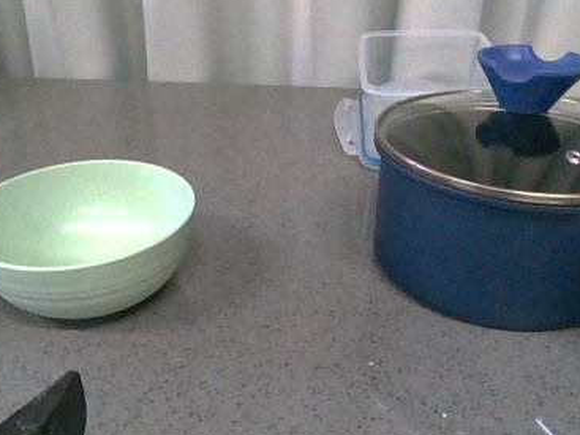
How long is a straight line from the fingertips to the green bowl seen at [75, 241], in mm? Roughly 361 mm
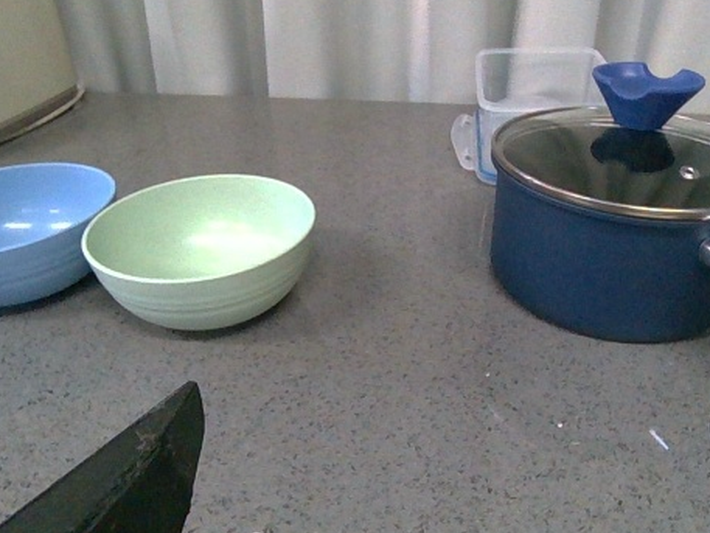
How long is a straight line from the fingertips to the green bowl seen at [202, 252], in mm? Roughly 361 mm
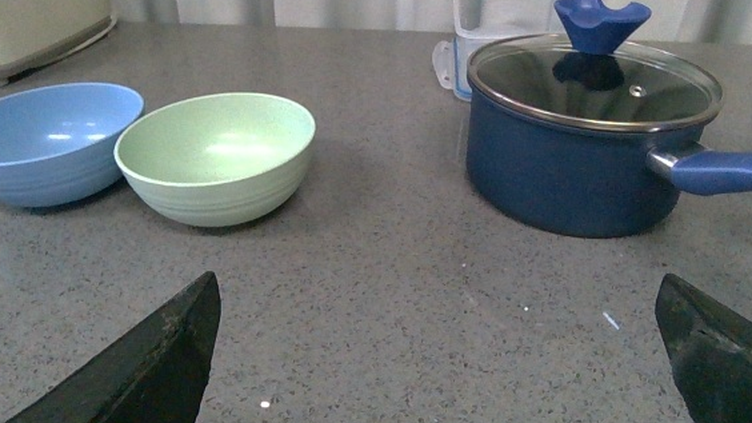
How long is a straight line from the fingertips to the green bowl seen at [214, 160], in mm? Roughly 360 mm
